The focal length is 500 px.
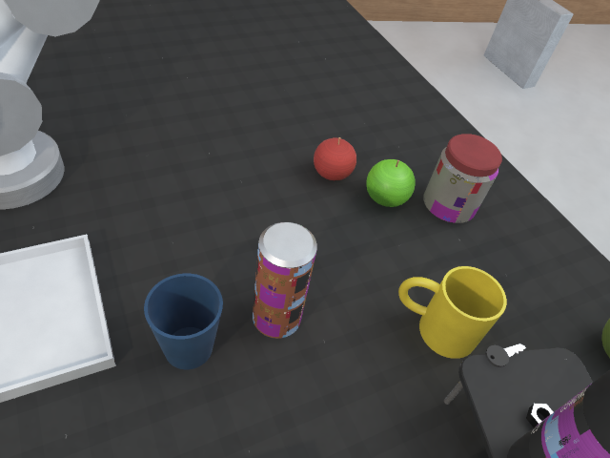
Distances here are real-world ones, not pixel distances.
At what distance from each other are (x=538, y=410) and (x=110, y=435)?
379 mm

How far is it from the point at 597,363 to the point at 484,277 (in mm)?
176

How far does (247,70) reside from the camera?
2.832 ft

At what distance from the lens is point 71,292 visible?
53.4 centimetres

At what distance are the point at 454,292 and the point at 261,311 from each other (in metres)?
0.219

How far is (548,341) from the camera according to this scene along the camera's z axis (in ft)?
1.875

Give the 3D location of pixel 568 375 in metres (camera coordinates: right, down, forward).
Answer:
(0.245, 0.136, 0.462)

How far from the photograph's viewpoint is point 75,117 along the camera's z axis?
725mm

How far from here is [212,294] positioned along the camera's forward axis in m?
0.475

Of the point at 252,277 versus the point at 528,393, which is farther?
the point at 252,277

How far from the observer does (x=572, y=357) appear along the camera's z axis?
0.475 meters

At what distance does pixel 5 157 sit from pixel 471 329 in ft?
1.801

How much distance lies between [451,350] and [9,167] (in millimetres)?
546

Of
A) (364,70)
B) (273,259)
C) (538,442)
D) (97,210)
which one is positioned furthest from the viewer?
(364,70)

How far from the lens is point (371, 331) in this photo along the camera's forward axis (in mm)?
551

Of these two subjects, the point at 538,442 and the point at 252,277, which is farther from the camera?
the point at 252,277

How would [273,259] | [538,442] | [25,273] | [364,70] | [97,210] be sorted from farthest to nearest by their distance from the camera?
1. [364,70]
2. [97,210]
3. [25,273]
4. [273,259]
5. [538,442]

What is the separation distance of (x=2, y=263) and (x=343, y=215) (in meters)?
0.405

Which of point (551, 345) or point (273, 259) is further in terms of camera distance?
point (551, 345)

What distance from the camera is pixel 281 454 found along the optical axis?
1.491ft

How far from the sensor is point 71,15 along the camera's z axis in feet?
1.672

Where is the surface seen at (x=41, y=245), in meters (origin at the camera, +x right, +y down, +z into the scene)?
(-0.292, 0.018, 0.551)

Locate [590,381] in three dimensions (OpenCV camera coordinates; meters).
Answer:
(0.265, 0.141, 0.461)
